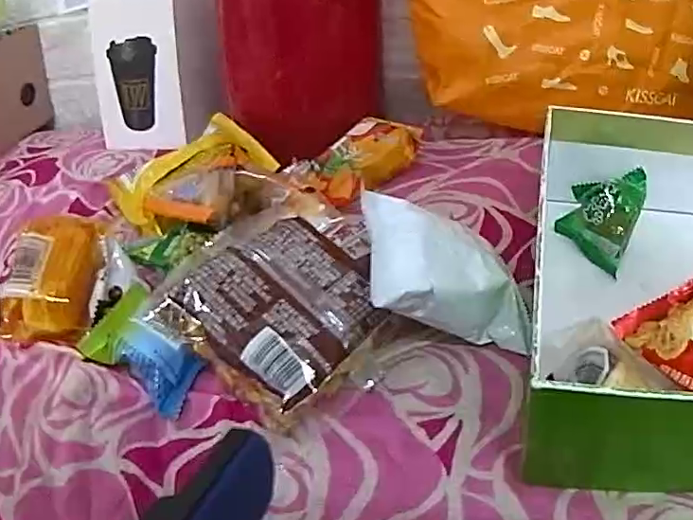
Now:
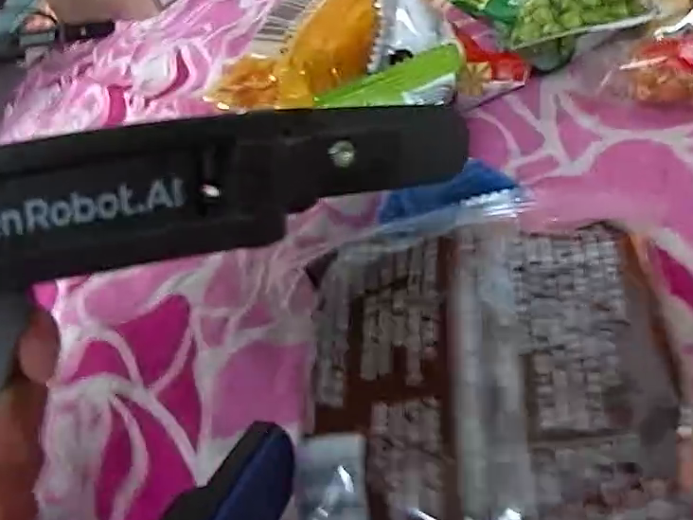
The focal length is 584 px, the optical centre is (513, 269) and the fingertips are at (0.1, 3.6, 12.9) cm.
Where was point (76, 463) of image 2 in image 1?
out of view
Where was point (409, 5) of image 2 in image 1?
[120, 253]
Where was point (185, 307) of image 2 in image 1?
out of view
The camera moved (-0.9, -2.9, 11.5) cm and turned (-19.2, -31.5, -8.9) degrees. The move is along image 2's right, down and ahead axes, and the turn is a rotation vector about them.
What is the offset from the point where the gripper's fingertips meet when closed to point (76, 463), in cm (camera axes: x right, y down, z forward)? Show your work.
In image 1: out of view, so can't triangulate
Depth ≈ 14.7 cm
Right of the camera ≈ -14.7 cm
Down from the camera ≈ 6.5 cm
Offset = (right, down, depth) - fingertips = (-14.7, 6.5, 14.7) - (0.1, 3.6, 12.9) = (-14.8, 2.9, 1.8) cm
Would the fingertips close on that exact spot? no
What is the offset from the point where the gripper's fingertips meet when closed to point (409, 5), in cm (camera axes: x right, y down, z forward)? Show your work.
In image 1: (120, 253)
Lens distortion: too large to triangulate
Depth ≈ 16.7 cm
Right of the camera ≈ -3.3 cm
Down from the camera ≈ -8.3 cm
Offset = (right, down, depth) - fingertips = (-3.3, -8.3, 16.7) - (0.1, 3.6, 12.9) = (-3.4, -11.9, 3.8) cm
Would the fingertips close on that exact spot? no
